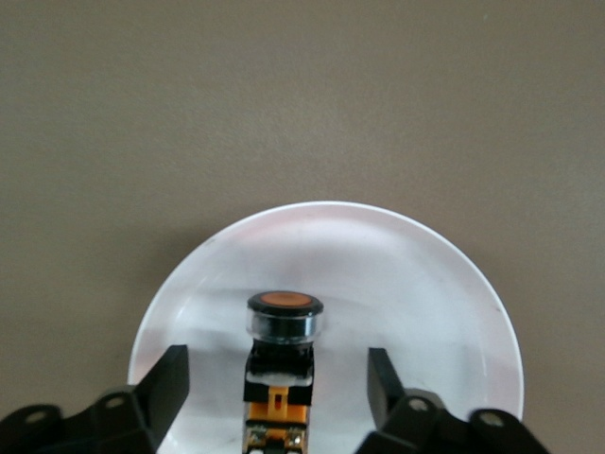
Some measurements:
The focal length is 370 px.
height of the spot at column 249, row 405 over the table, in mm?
32 mm
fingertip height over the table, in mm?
24 mm
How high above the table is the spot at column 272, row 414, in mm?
32 mm
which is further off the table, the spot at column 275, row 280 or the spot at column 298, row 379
the spot at column 298, row 379
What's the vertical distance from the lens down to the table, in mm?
183 mm
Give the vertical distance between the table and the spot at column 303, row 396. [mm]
33 mm
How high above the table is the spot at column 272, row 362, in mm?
32 mm
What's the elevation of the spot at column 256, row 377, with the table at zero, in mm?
34 mm
